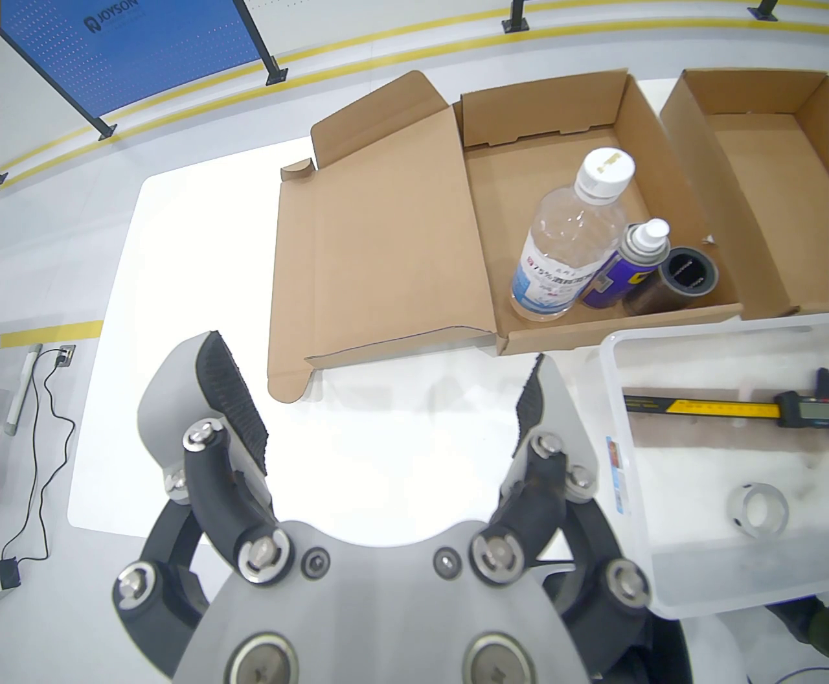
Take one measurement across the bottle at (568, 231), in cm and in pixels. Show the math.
True size ≈ 6.2 cm
Edge pixels: (535, 217), (612, 251)
Size in the image = √((612 − 535)² + (251 − 217)²) = 84 px
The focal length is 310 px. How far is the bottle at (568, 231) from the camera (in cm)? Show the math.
Depth = focal length × true size / size in the image = 310 × 6.2 / 84 = 22.9 cm
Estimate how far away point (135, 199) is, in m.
1.73
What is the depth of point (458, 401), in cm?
33.9
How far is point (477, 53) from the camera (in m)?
1.61
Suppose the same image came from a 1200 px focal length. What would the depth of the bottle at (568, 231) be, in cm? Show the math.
Depth = focal length × true size / size in the image = 1200 × 6.2 / 84 = 88.6 cm
